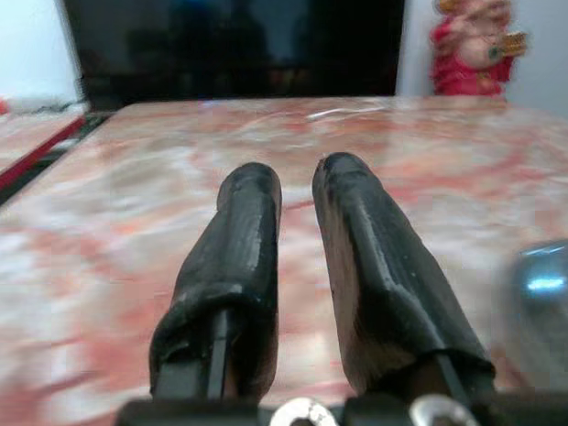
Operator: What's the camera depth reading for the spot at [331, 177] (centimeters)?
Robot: approx. 8.8cm
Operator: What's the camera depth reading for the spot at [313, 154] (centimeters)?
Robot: approx. 50.8cm
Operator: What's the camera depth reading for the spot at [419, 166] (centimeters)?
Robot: approx. 46.5cm
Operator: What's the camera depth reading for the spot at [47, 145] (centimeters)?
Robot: approx. 67.2cm
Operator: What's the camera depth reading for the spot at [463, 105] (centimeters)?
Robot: approx. 81.9cm
